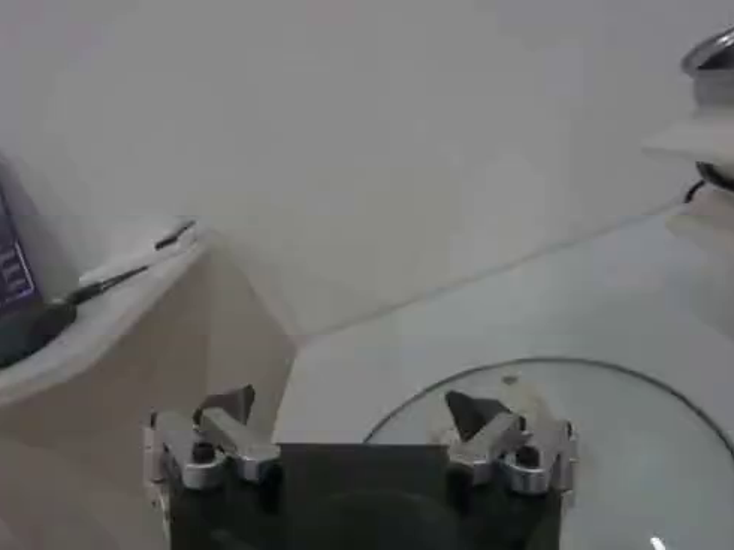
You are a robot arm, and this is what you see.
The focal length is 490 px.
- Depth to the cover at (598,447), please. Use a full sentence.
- Measured from the camera, the cover at (598,447) is 37.2 centimeters away.
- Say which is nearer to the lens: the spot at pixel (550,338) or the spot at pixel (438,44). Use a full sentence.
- Measured from the camera, the closer of the spot at pixel (550,338) and the spot at pixel (438,44) is the spot at pixel (550,338).
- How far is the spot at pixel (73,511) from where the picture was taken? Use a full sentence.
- From the lens, the spot at pixel (73,511) is about 89.9 centimeters away.
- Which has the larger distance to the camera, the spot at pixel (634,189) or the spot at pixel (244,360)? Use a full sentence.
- Measured from the camera, the farther of the spot at pixel (634,189) and the spot at pixel (244,360) is the spot at pixel (244,360).
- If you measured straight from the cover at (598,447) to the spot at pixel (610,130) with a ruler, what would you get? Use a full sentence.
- The distance of the cover at (598,447) from the spot at pixel (610,130) is about 41.3 centimeters.
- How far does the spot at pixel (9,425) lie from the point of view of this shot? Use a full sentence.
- Along the camera's viewing axis, the spot at pixel (9,425) is 82.6 centimeters out.
